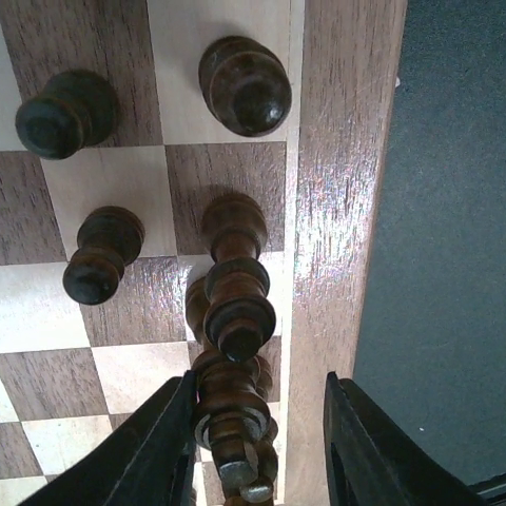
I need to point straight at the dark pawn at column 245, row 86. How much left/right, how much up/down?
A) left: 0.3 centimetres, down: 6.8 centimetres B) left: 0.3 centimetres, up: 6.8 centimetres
B)
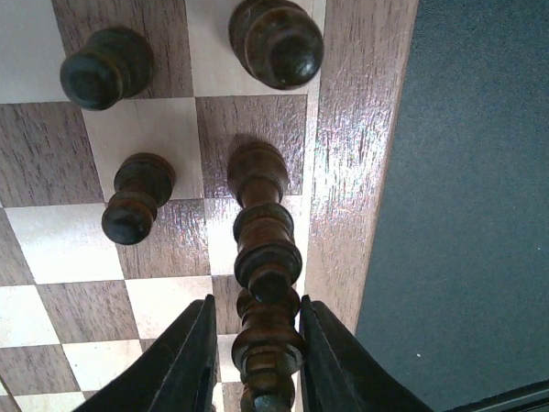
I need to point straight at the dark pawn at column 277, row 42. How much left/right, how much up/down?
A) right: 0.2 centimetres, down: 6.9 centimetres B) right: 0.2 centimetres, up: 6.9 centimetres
B)
